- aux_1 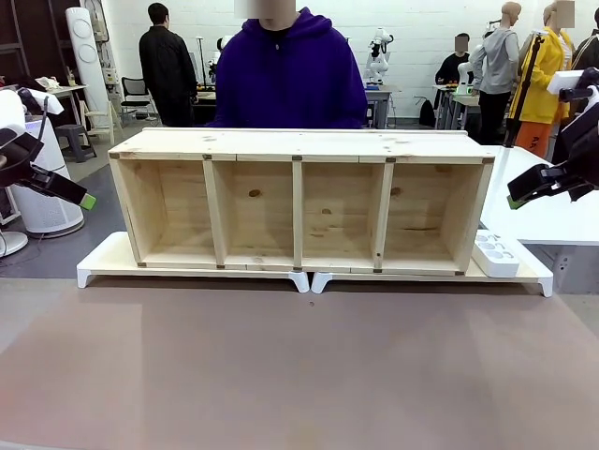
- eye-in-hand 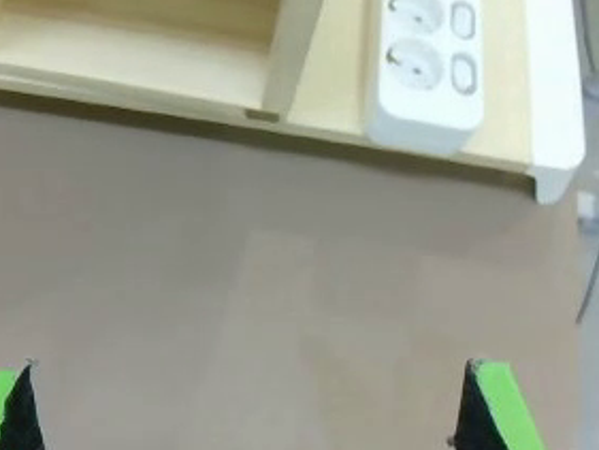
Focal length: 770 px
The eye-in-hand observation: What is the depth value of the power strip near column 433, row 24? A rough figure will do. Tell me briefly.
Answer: About 0.48 metres.
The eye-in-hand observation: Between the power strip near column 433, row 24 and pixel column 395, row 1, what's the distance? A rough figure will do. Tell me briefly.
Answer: My estimate is 0.03 metres.
